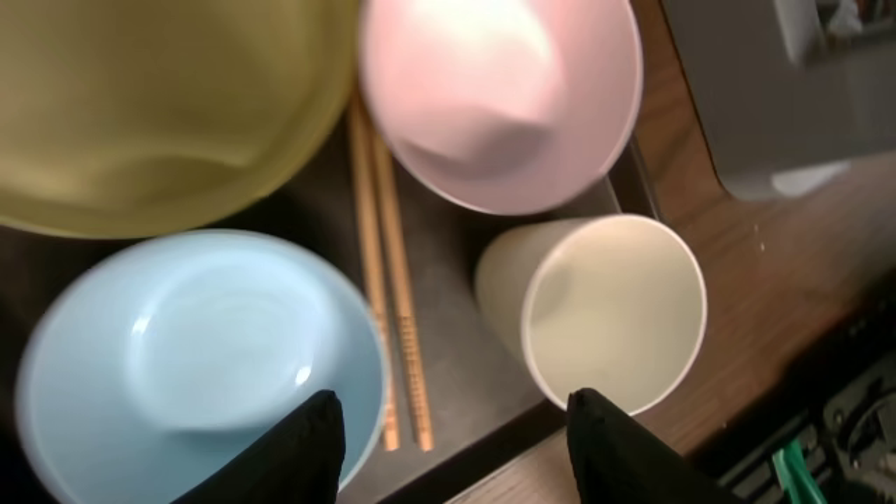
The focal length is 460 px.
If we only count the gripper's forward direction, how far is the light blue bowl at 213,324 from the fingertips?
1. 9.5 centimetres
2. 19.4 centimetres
1
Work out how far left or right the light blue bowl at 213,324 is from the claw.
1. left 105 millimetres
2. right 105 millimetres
1
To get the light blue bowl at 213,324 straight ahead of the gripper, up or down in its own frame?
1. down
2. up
1
